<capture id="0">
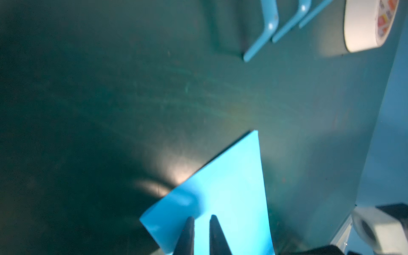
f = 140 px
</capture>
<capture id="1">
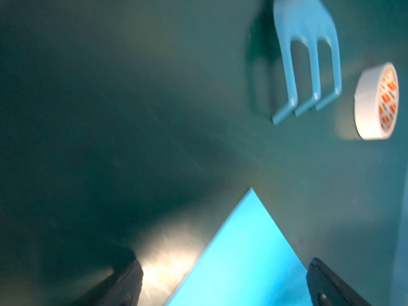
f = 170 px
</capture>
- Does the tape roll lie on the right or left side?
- right
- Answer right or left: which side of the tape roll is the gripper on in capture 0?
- left
